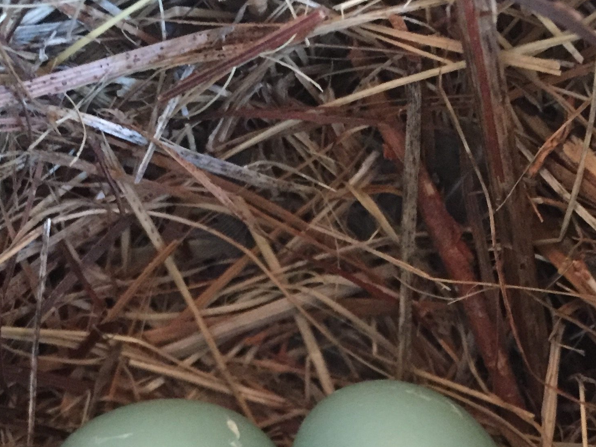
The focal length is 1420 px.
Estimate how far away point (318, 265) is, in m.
0.123
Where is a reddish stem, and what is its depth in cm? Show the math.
Pixel: (459, 272)
Edge pixels: (393, 124), (518, 407)
Size in pixels = √((518 − 393)² + (407 − 124)²) = 309 px
True size ≈ 2.6 cm
Distance from the camera = focal length × true size / size in pixels = 1420 × 2.6 / 309 = 11.9 cm
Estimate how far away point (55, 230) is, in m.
0.119
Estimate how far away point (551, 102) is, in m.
0.112
